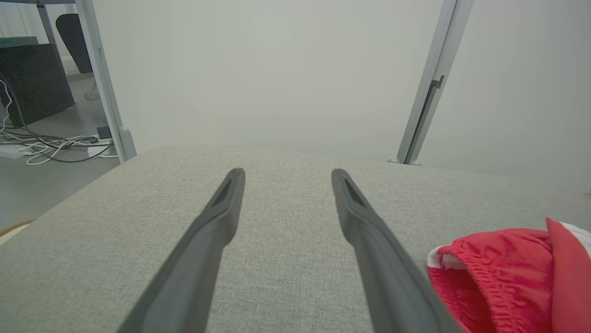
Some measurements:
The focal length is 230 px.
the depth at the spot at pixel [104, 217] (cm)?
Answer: 26.2
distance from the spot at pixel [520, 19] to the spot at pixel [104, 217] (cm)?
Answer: 90.5
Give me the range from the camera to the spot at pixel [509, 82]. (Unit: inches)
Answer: 22.5
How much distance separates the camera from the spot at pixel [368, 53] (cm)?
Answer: 58.9
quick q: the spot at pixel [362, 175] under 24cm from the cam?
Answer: No.
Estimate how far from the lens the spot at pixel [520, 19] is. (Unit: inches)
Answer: 19.9
